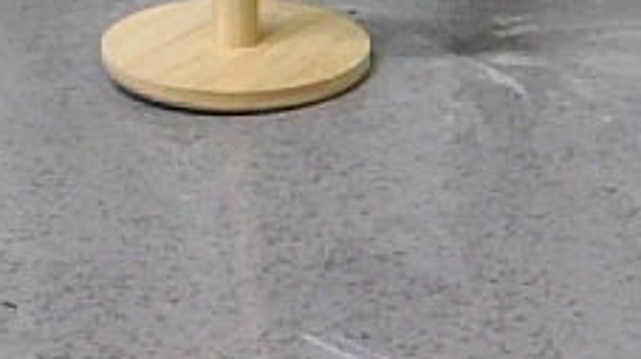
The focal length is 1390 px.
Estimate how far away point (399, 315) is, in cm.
45.0
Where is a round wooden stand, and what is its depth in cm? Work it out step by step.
Location: (165, 57)
Endpoints: (103, 55), (368, 55)
Apparent span = 368 - 103 = 265 px
Physical span ~ 12.3 cm
Depth = focal length * physical span / apparent span = 1390 * 12.3 / 265 = 64.5 cm
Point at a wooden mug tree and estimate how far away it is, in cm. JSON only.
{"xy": [241, 49], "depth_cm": 64.8}
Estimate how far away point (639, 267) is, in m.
0.477
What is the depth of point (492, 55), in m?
0.678
